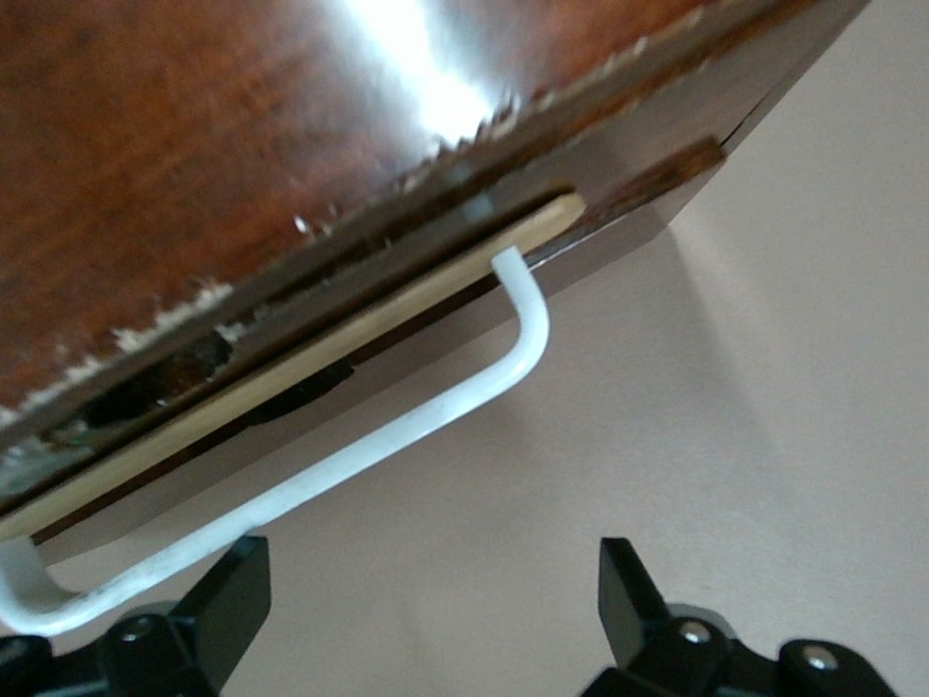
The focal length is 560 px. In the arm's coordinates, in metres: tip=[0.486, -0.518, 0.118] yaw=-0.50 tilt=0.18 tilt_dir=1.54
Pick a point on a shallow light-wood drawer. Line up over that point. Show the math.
Shallow light-wood drawer: at (291, 379)
Spot straight below the gripper: (470, 492)
Gap right in the image ≈ -0.032 m
Gap up in the image ≈ 0.056 m
Image right, in the arm's axes = (cos(yaw), sin(yaw)) = (cos(-0.50), sin(-0.50)) = (0.878, -0.479)
Image up, in the arm's axes = (-sin(yaw), cos(yaw)) = (0.479, 0.878)
Move = gap right × image right + gap up × image up = -0.032 × (0.878, -0.479) + 0.056 × (0.479, 0.878) = (-0.001, 0.064) m
New position = tip + move = (0.486, -0.518) + (-0.001, 0.064) = (0.485, -0.454) m
Distance to move = √((-0.001)² + 0.064²) = 0.064 m
Lined up before the move (within 0.02 m)? 0.064 ≥ 0.02, so no
